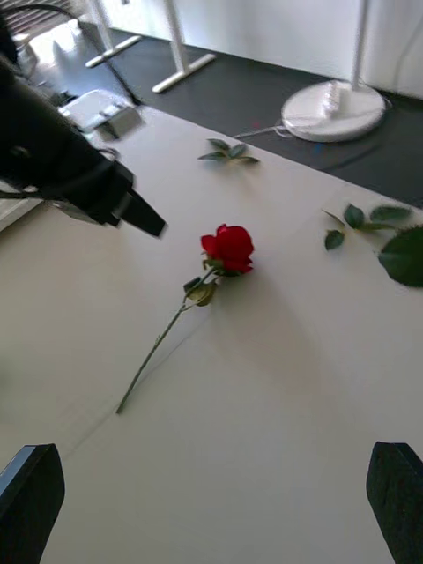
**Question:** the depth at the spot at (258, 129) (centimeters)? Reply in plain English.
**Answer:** As far as I can tell, the spot at (258, 129) is 206.7cm from the camera.

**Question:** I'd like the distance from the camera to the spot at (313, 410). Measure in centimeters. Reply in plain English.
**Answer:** From the viewpoint of this photo, the spot at (313, 410) is 40.7cm away.

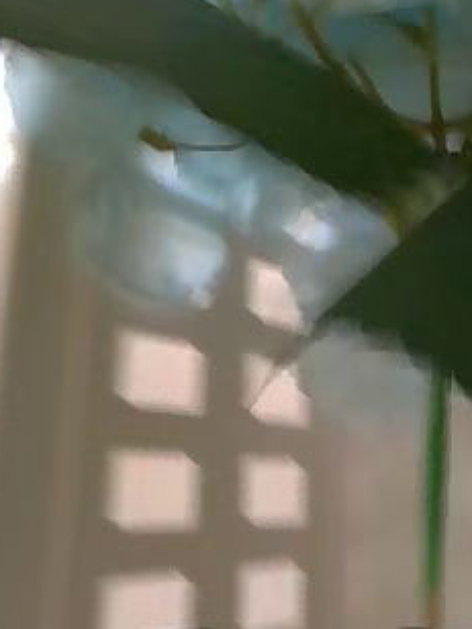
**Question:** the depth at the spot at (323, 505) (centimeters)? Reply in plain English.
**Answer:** As far as I can tell, the spot at (323, 505) is 21.6cm from the camera.

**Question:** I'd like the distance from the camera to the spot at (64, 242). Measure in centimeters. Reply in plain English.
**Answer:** From the viewpoint of this photo, the spot at (64, 242) is 16.8cm away.

